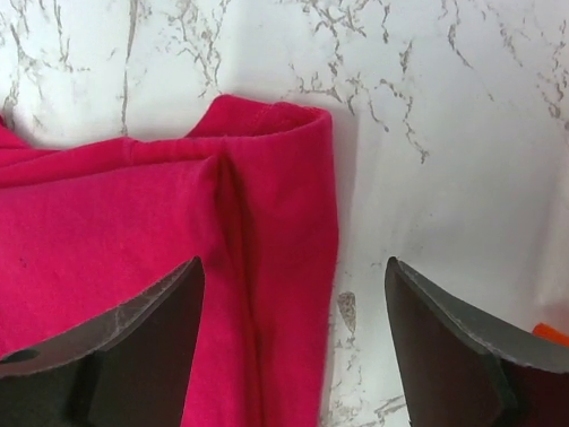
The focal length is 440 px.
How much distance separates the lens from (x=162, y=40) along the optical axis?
183 mm

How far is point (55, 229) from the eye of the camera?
0.180 meters

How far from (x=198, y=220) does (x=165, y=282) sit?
0.033 m

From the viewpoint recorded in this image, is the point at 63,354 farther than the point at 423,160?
No

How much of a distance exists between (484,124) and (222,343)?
0.117 meters

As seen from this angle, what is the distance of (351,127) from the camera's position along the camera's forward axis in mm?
157

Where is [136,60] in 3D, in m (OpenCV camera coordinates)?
(-0.063, -0.065, 0.189)

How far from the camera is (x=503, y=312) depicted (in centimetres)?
14.4

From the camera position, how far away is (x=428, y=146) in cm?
14.8

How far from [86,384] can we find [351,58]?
0.130m

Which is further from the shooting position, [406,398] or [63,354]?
[406,398]

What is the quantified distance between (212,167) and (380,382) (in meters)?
0.100

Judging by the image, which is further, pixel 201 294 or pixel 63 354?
pixel 201 294

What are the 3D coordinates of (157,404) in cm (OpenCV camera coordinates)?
(-2.9, 4.4, 10.2)

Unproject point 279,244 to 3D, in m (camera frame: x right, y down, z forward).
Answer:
(-0.001, 0.011, 0.156)

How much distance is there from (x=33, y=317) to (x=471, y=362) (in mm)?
184

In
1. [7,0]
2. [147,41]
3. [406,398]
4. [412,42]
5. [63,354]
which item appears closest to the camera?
[63,354]

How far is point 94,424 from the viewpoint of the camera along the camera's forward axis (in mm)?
72

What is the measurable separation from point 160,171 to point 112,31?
0.078 m

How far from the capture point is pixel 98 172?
0.184 m

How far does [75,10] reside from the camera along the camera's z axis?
0.199 metres

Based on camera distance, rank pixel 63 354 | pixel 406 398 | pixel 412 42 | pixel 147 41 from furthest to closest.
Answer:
pixel 147 41
pixel 412 42
pixel 406 398
pixel 63 354

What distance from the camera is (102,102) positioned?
19.9 centimetres
